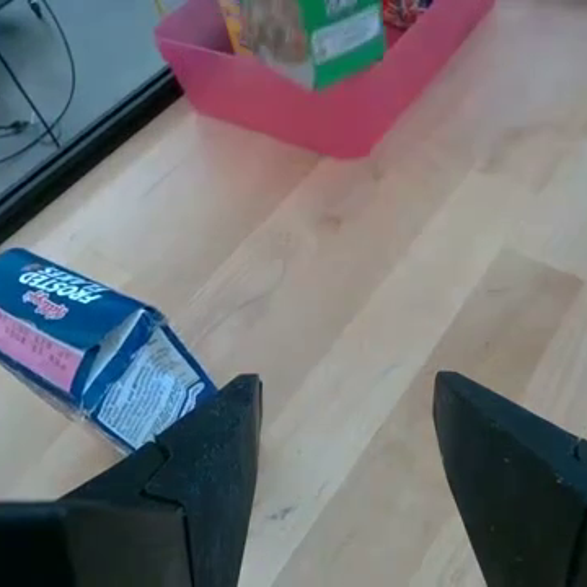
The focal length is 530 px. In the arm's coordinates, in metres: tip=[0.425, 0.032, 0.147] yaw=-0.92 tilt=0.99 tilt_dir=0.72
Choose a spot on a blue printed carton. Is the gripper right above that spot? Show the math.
Blue printed carton: at (87, 343)
Where the gripper would land: (357, 547)
Error right in the picture ≈ -0.080 m
Error up in the picture ≈ 0.038 m
Picture right, in the arm's axes = (cos(yaw), sin(yaw)) = (cos(-0.92), sin(-0.92)) = (0.606, -0.796)
Picture up, in the arm's axes = (-sin(yaw), cos(yaw)) = (0.796, 0.606)
Move = error right * picture right + error up * picture up = -0.080 * (0.606, -0.796) + 0.038 * (0.796, 0.606) = (-0.018, 0.087) m
Goal = tip + move = (0.425, 0.032) + (-0.018, 0.087) = (0.407, 0.119) m
Length of the move = sqrt((-0.018)^2 + 0.087^2) = 0.089 m
Lined up (within 0.02 m)? 0.089 >= 0.02, so no
